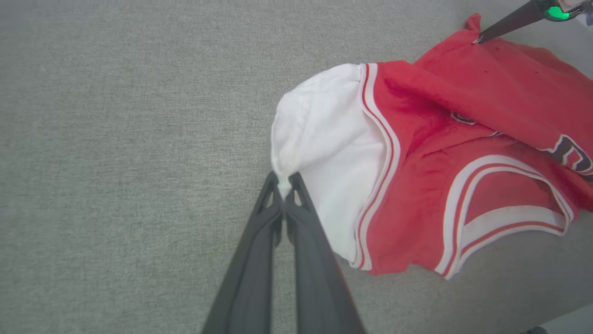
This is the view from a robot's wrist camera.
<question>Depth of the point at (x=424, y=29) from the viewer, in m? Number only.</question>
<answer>0.26</answer>
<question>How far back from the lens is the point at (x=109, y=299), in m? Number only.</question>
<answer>0.13</answer>
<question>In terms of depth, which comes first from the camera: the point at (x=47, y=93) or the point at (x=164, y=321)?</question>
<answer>point at (x=164, y=321)</answer>
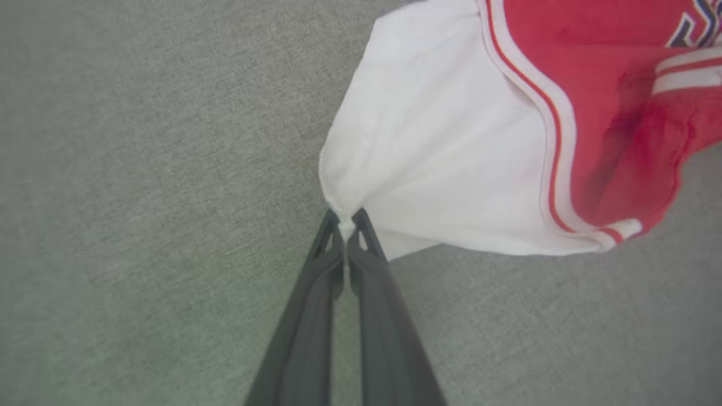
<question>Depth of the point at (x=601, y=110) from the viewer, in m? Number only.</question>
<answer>0.15</answer>
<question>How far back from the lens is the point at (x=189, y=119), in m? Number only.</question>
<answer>0.14</answer>
